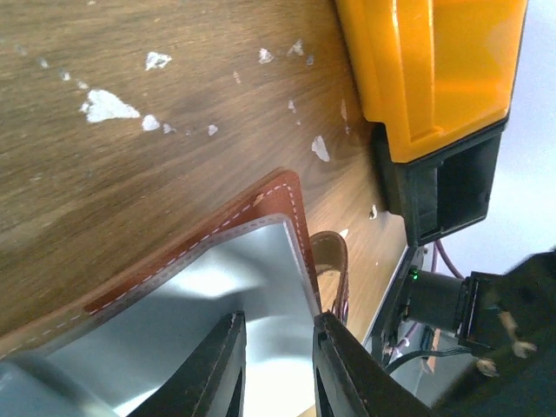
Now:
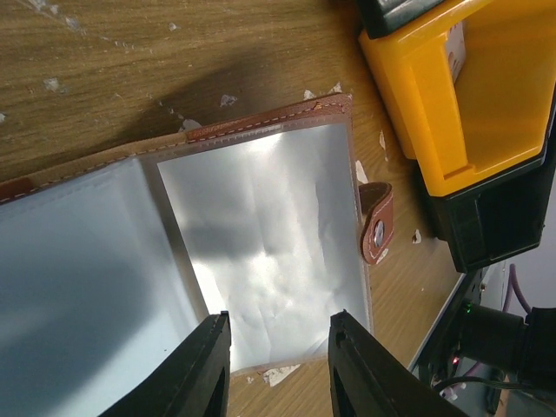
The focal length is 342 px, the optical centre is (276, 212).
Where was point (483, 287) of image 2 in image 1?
[426, 251]
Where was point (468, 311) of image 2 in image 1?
[415, 277]
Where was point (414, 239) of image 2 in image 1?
[371, 215]
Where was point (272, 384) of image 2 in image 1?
hidden
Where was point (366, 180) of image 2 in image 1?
[327, 157]
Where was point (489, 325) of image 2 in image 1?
[434, 290]
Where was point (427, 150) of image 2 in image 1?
[395, 123]
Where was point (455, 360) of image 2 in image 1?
[403, 324]
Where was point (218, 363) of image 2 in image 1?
on the gripper
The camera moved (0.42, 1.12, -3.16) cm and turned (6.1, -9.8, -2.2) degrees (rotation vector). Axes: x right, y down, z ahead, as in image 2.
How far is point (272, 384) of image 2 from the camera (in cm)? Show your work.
Same point in image 1: hidden, so can't triangulate
Depth by eye ≈ 16.8 cm
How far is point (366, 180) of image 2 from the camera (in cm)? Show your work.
Same point in image 1: (327, 157)
Lens distortion: small
Corrected for the turn = (327, 157) rotated by (-6.1, 9.8, 2.2) degrees = (390, 196)
Shift in x = 390 - 366 = 24 px
Pixels from centre = 390 - 276 = 114 px
Depth = (focal length * move right - pixels from centre * move ahead) / shift = (342 * 0.42 - 114 * (-3.16)) / 24 = (143.64 - (-360.24)) / 24 = 503.88 / 24 = 21.0 cm
